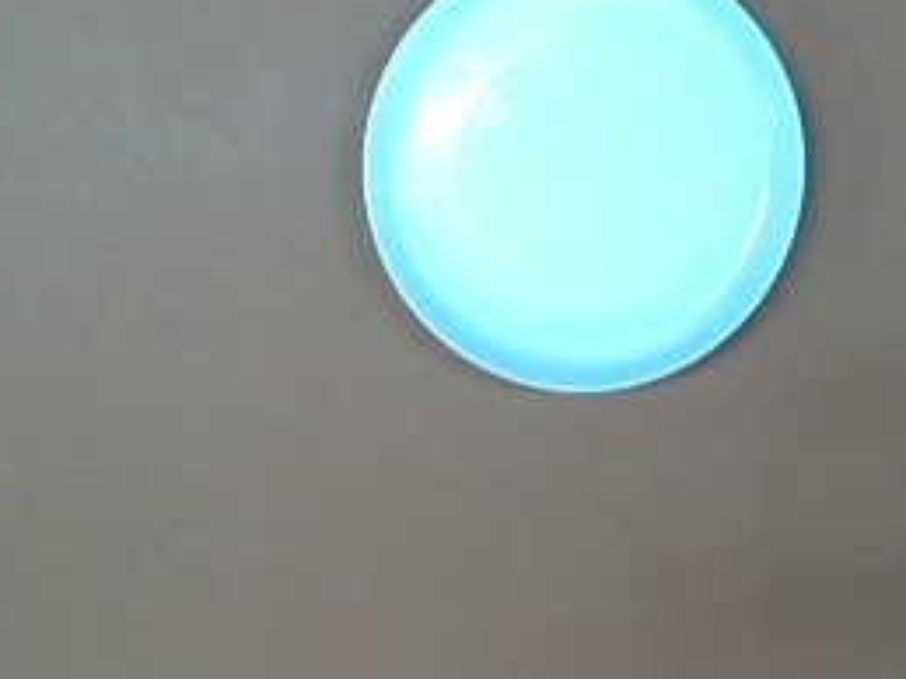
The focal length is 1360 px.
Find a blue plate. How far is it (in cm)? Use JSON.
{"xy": [589, 120], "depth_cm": 57.2}
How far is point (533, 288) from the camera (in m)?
0.589
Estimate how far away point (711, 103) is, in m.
0.568
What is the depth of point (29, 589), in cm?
63.4
